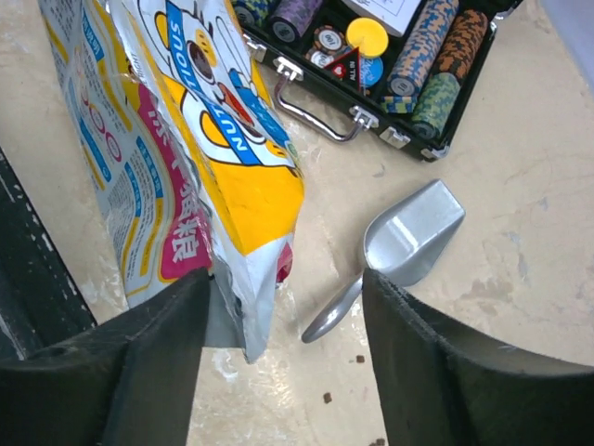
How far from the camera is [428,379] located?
0.083m

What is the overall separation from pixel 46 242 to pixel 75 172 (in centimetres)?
7.1

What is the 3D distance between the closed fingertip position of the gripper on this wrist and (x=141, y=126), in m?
0.110

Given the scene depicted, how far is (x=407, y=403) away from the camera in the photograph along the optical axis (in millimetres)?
96

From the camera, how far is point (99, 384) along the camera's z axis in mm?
64

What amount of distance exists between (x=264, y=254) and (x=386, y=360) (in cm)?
6.1

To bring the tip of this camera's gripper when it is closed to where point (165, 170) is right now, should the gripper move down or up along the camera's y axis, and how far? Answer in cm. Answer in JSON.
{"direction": "up", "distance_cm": 5.3}

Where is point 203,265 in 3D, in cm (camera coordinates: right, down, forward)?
(-3.6, 1.6, 15.4)

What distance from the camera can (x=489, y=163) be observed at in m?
0.512

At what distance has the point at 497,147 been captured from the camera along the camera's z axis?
1.705ft

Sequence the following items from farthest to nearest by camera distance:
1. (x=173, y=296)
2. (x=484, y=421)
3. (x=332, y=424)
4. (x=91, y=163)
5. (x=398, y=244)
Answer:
(x=398, y=244)
(x=332, y=424)
(x=91, y=163)
(x=173, y=296)
(x=484, y=421)

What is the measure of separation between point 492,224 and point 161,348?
48.7 cm

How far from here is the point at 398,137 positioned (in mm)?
439

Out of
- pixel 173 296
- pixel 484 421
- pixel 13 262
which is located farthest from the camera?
pixel 13 262

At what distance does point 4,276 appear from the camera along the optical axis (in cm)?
34.6

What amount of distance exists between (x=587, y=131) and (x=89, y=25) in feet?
2.062

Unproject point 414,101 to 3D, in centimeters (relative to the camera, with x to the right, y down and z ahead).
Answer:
(12.9, -13.4, 44.8)

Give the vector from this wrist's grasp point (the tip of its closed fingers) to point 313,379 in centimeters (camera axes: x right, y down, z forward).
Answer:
(2.1, 13.0, 25.8)

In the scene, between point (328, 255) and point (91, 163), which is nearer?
point (91, 163)

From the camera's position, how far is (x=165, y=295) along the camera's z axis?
113 millimetres

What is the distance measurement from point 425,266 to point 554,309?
8.19 inches

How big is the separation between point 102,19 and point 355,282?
309mm

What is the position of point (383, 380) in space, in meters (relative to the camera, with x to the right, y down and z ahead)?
(0.026, 0.047, 0.120)

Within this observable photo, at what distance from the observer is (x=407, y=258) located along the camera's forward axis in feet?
1.441

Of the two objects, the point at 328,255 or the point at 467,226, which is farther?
the point at 467,226

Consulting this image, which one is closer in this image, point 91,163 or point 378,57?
point 91,163

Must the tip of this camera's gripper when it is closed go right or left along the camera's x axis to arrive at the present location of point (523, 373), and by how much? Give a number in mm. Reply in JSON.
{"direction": "right", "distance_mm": 38}
